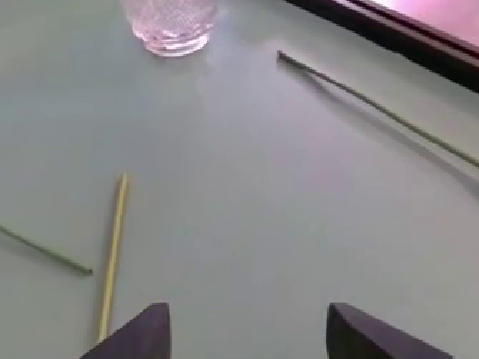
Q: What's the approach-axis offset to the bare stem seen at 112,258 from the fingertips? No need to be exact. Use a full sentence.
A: Depth-wise, along the approach, the bare stem seen at 112,258 lies in front of the fingers by 13 cm.
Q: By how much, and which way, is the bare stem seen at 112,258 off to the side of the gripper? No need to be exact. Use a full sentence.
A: Lining my fingers up with the bare stem seen at 112,258 takes a sideways move of 6 cm to the left.
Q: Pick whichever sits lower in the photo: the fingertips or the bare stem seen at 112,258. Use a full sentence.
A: In the photo, the fingertips appear lower than the bare stem seen at 112,258.
